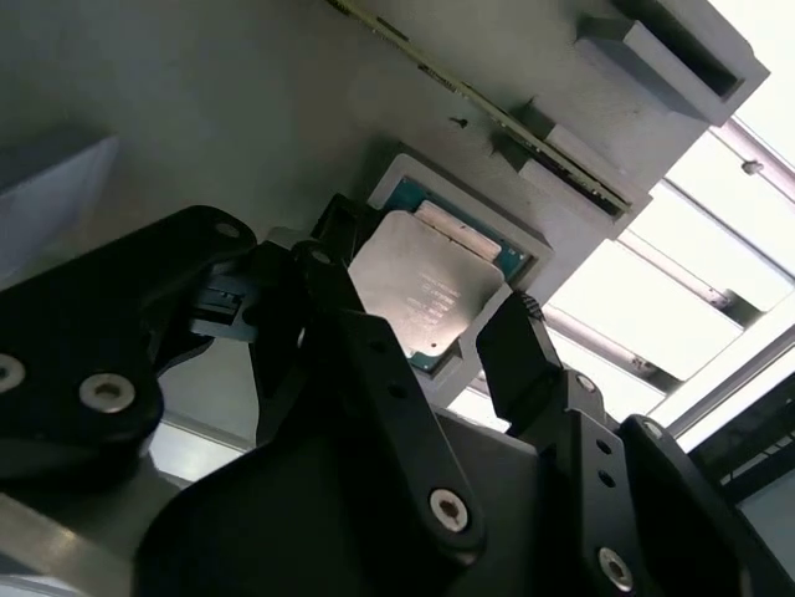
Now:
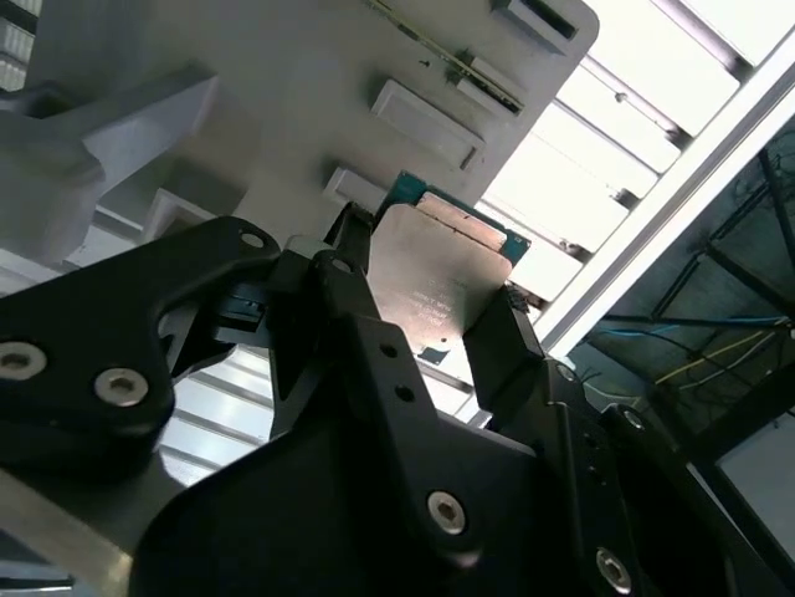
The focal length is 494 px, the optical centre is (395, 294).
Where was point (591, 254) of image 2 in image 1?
[681, 382]
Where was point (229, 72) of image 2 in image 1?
[135, 134]
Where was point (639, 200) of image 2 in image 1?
[760, 314]
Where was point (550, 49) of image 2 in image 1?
[675, 105]
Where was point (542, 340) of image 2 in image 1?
hidden
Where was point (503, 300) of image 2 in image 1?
moved
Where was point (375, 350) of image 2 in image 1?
on the gripper
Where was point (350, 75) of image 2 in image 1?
[337, 140]
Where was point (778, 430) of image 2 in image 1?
out of view
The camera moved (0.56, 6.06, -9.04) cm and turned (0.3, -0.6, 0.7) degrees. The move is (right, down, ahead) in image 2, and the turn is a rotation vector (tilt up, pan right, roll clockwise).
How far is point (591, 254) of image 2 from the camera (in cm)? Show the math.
Same point in image 1: (681, 382)
Lens distortion: small
With the camera's turn undone = (681, 382) rotated by (-0.3, 0.6, -0.7) degrees = (689, 382)
Disparity in y = 382 - 254 = 128 px
Pixels from centre = 382 - 294 = 88 px
Depth = (focal length * move down - pixels from centre * move ahead) / disparity = (494 * 6.06 - 88 * (-9.04)) / 128 = (2993.64 - (-795.52)) / 128 = 3789.16 / 128 = 29.6 cm
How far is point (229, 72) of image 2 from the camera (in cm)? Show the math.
Same point in image 1: (135, 134)
Lens distortion: small
With the camera's turn undone = (135, 134) rotated by (-0.3, 0.6, -0.7) degrees = (140, 141)
Disparity in x = 140 - 229 = -89 px
Pixels from centre = 140 - 395 = -255 px
Depth = (focal length * move right - pixels from centre * move ahead) / disparity = (494 * 0.56 - (-255) * (-9.04)) / (-89) = (276.64 - 2305.2) / (-89) = -2028.56 / (-89) = 22.8 cm
